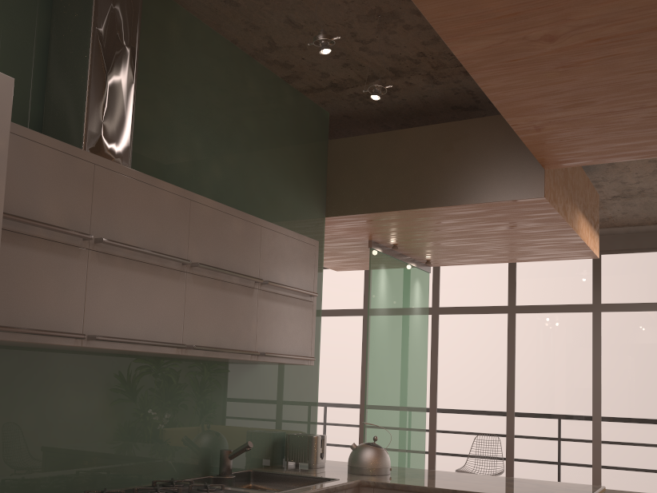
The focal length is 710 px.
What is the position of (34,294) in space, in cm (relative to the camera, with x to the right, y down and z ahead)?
(-103, 17, 251)

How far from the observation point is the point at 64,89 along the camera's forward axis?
9.83 feet

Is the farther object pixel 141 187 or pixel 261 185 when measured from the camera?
pixel 261 185

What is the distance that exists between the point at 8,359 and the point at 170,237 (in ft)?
2.70

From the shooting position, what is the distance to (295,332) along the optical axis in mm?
3966

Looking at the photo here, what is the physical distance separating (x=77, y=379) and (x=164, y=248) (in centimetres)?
70

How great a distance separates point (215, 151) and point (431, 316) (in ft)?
18.9

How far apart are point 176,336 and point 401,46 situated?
2.21m

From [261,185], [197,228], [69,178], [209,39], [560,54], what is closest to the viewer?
[69,178]

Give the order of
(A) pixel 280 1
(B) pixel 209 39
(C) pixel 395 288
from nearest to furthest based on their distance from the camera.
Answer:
(A) pixel 280 1
(B) pixel 209 39
(C) pixel 395 288

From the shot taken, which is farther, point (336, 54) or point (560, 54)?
point (336, 54)

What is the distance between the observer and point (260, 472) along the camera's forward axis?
4066 millimetres

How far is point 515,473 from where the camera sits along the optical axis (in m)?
8.33

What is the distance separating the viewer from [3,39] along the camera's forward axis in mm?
2952

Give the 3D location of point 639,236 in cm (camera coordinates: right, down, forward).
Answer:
(361, -12, 814)

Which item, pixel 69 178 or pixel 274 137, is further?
pixel 274 137

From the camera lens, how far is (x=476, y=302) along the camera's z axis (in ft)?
29.5

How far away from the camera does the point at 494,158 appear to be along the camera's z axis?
4578 millimetres

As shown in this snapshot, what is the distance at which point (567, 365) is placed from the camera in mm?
8288

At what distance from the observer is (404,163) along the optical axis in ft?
16.1

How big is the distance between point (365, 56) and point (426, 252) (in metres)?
2.33

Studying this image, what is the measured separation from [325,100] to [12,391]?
3011 millimetres

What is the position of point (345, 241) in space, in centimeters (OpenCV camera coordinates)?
(14, -4, 594)
